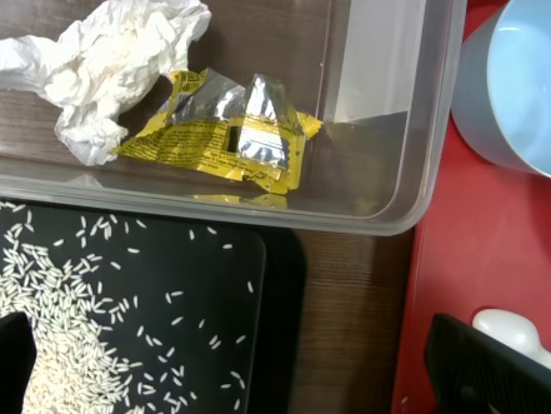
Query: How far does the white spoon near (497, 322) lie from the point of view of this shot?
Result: 10.6 in.
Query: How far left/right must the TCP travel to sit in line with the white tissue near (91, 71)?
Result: 2.6 in to the left.
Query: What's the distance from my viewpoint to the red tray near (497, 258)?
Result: 10.8 in.
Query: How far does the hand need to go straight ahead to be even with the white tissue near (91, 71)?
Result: 4.9 in.
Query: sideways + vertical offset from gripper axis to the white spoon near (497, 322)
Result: 7.0 in to the right / 4.9 in down.
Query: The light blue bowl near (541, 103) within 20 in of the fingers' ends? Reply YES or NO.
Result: YES.
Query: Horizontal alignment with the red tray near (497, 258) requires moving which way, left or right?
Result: Right.
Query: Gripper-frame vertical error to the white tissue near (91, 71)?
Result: 1.5 in up.
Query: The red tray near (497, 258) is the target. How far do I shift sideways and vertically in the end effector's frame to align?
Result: 7.1 in to the right / 3.6 in down.
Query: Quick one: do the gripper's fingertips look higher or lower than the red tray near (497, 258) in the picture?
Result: Lower.
